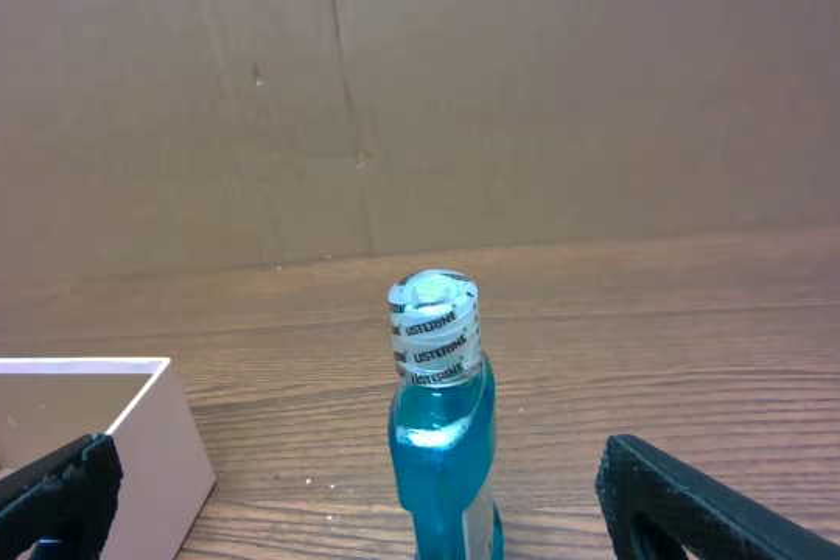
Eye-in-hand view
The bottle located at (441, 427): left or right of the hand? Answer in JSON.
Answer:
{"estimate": "right"}
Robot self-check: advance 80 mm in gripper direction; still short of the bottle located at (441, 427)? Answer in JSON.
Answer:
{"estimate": false}
